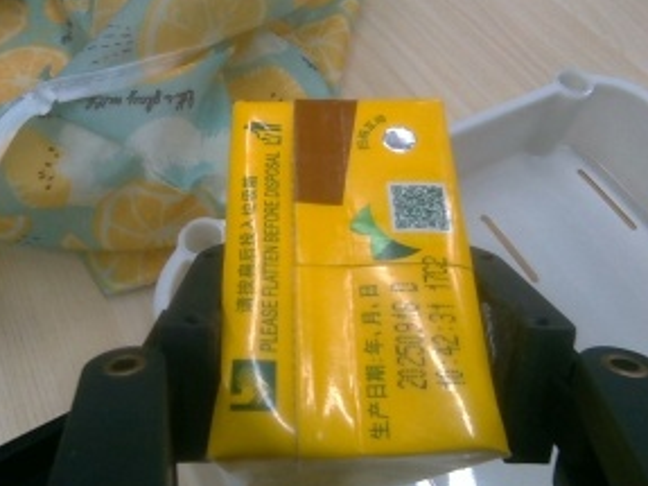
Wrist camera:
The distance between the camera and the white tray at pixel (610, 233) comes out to 21.7 cm.
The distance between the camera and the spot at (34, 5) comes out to 26.5 cm.
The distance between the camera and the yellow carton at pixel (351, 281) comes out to 7.8 cm.
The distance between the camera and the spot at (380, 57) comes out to 26.4 cm.
